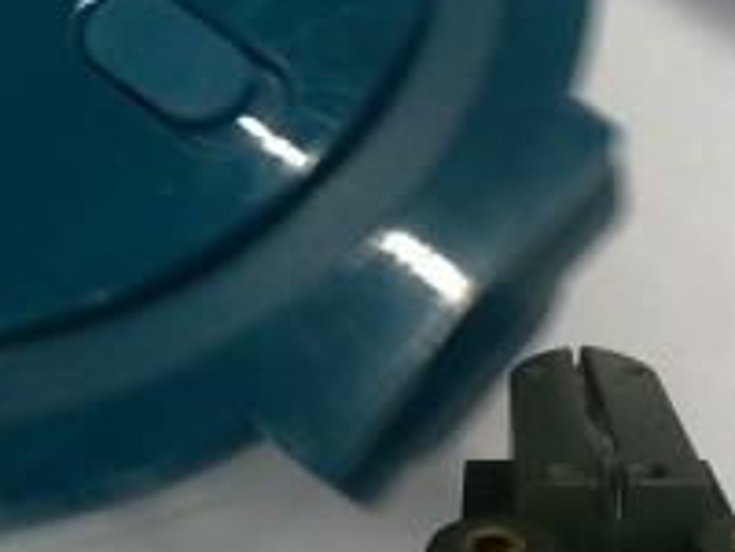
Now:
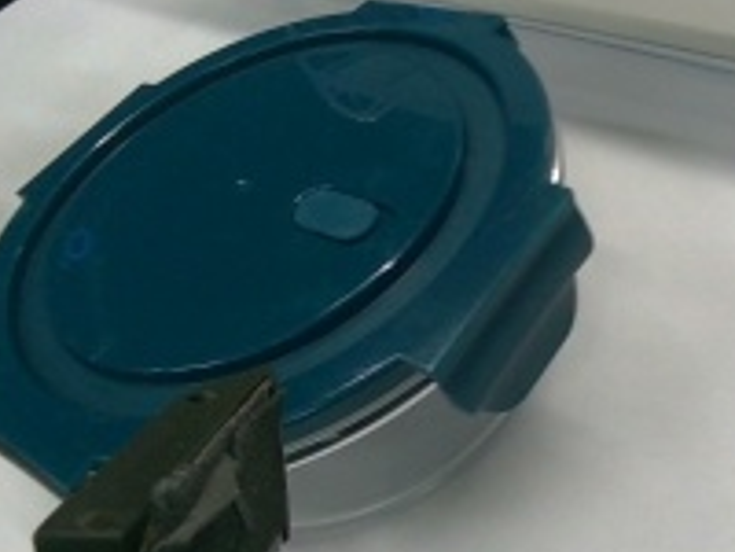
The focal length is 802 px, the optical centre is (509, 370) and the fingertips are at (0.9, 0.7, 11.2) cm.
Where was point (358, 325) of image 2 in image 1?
[190, 320]
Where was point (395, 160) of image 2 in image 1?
out of view
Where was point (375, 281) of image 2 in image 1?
[231, 230]
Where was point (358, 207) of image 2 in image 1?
[213, 53]
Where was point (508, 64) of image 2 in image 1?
out of view
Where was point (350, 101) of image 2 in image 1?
out of view
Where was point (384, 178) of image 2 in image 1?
[271, 0]
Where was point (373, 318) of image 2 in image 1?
[219, 315]
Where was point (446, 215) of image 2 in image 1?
[380, 116]
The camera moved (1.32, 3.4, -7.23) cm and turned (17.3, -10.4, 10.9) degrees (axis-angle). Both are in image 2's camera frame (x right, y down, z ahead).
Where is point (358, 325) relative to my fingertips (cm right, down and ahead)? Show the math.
In image 1: (190, 320)
Lens distortion: small
Without the rotation = (190, 320) rotated by (-17.3, 10.4, -10.9) degrees = (360, 609)
Disparity in y = 609 - 325 = 284 px
Pixels from centre = 609 - 370 = 239 px
Depth = (focal length * move down - pixels from centre * move ahead) / disparity = (802 * 3.4 - 239 * (-7.23)) / 284 = (2726.8 - (-1727.97)) / 284 = 4454.77 / 284 = 15.7 cm
Right of the camera = (x - centre x) * depth / focal length = (358 - 509) * 15.7 / 802 = -3.0 cm
Down from the camera = (y - centre y) * depth / focal length = (325 - 370) * 15.7 / 802 = -0.9 cm
From the fingertips = (right, down, depth) - fingertips = (-3.0, -0.9, 15.7) - (0.9, 0.7, 11.2) = (-3.9, -1.6, 4.5) cm
Between the fingers? no
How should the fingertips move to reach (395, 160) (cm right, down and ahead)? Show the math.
In image 1: out of view, so can't triangulate
Estimated depth ~ 18.1 cm
Right of the camera = (x - centre x) * depth / focal length = (395 - 509) * 18.1 / 802 = -2.6 cm
Down from the camera = (y - centre y) * depth / focal length = (160 - 370) * 18.1 / 802 = -4.7 cm
From the fingertips = (right, down, depth) - fingertips = (-2.6, -4.7, 18.1) - (0.9, 0.7, 11.2) = (-3.5, -5.4, 6.9) cm
Between the fingers? no
